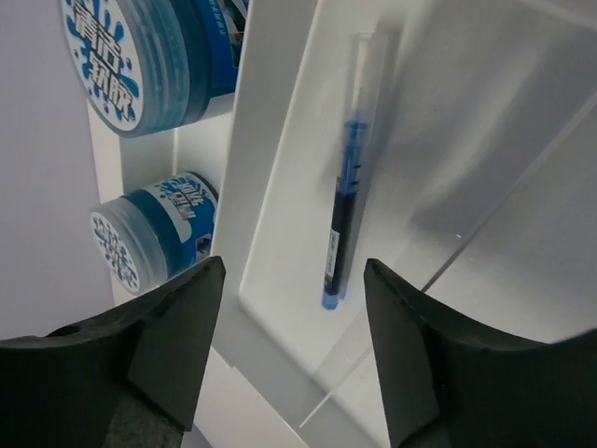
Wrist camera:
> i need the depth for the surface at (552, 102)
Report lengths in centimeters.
I'd say 10.8 cm.
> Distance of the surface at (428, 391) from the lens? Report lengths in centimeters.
Close to 7.3 cm.
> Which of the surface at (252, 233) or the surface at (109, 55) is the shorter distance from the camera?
The surface at (109, 55) is nearer.
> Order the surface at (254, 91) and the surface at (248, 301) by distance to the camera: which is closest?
Pretty sure it's the surface at (254, 91).
